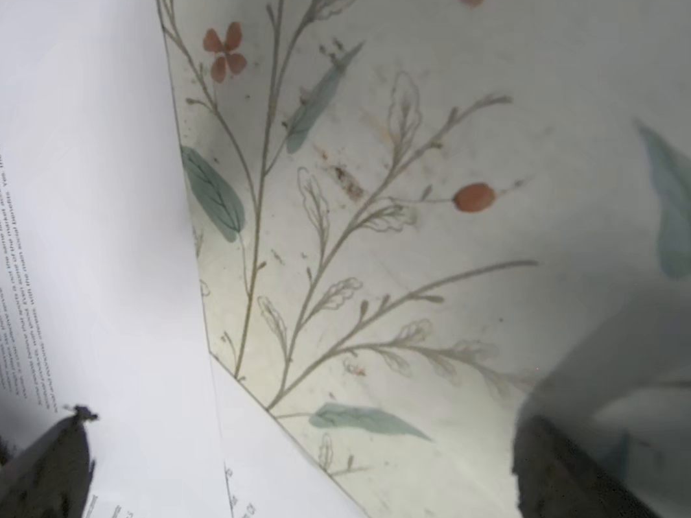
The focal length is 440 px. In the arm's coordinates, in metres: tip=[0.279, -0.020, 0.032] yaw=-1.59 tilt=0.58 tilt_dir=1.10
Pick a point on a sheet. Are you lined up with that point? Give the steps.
Sheet: at (22, 189)
Where the gripper would land: (347, 380)
Gap right in the picture ≈ -0.141 m
Gap up in the picture ≈ 0.033 m
Picture right, in the arm's axes = (cos(yaw), sin(yaw)) = (cos(-1.59), sin(-1.59)) = (-0.019, -1.000)
Picture up, in the arm's axes = (-sin(yaw), cos(yaw)) = (1.000, -0.019)
Move = gap right × picture right + gap up × picture up = -0.141 × (-0.019, -1.000) + 0.033 × (1.000, -0.019) = (0.036, 0.140) m
Target = tip + move = (0.279, -0.020) + (0.036, 0.140) = (0.315, 0.120) m
Length of the move = √(0.036² + 0.140²) = 0.145 m
Lined up (within 0.02 m)? 0.145 ≥ 0.02, so no
